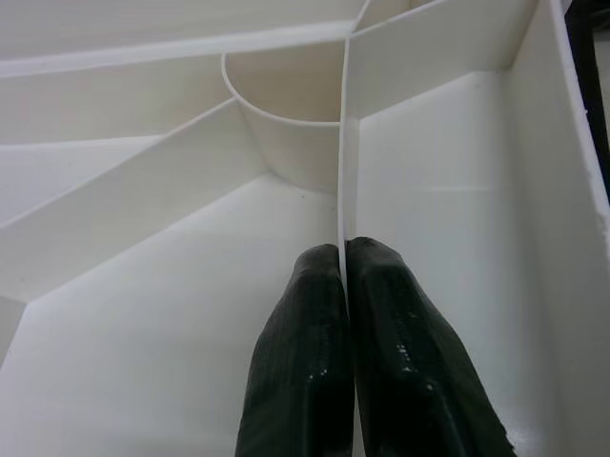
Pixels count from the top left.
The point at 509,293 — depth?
11.3 cm
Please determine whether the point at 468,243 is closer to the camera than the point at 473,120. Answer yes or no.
yes
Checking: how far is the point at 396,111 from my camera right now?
14.9 cm
